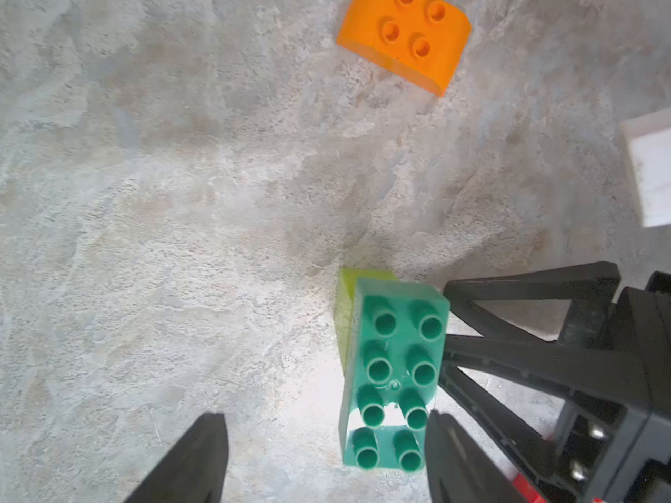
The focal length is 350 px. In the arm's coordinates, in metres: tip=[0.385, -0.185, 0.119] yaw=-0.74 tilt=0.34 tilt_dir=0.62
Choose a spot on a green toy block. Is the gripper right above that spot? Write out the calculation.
Green toy block: pixel (400, 311)
Spot straight below the gripper: (315, 296)
Gap right in the picture ~ 0.028 m
Gap up in the picture ~ 0.017 m (measured parallel to the ground, though from here the point appears below the landing spot)
Picture right, in the arm's axes = (cos(yaw), sin(yaw)) = (cos(-0.74), sin(-0.74)) = (0.738, -0.674)
Picture up, in the arm's axes = (-sin(yaw), cos(yaw)) = (0.674, 0.738)
Move = gap right * picture right + gap up * picture up = 0.028 * (0.738, -0.674) + 0.017 * (0.674, 0.738) = (0.032, -0.006) m
Target = tip + move = (0.385, -0.185) + (0.032, -0.006) = (0.417, -0.191) m
Length of the move = sqrt(0.032**2 + (-0.006)**2) = 0.033 m
Lined up (within 0.02 m)? 0.033 >= 0.02, so no
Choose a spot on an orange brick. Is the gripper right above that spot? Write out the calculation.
Orange brick: pixel (407, 31)
Spot straight below the gripper: (315, 296)
Gap right in the picture ~ 0.042 m
Gap up in the picture ~ 0.123 m
Picture right, in the arm's axes = (cos(yaw), sin(yaw)) = (cos(-0.74), sin(-0.74)) = (0.738, -0.674)
Picture up, in the arm's axes = (-sin(yaw), cos(yaw)) = (0.674, 0.738)
Move = gap right * picture right + gap up * picture up = 0.042 * (0.738, -0.674) + 0.123 * (0.674, 0.738) = (0.114, 0.062) m
Target = tip + move = (0.385, -0.185) + (0.114, 0.062) = (0.499, -0.123) m
Length of the move = sqrt(0.114**2 + 0.062**2) = 0.130 m
Lined up (within 0.02 m)? 0.130 >= 0.02, so no
